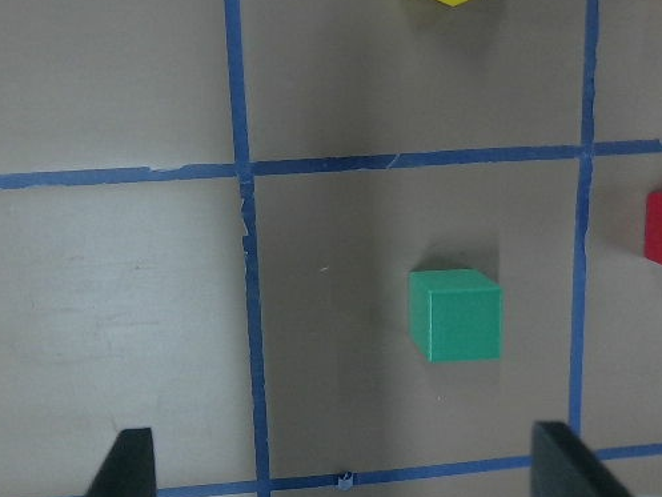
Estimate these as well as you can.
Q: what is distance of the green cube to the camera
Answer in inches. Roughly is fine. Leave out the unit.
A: 16
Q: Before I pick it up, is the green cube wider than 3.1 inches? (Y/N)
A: N
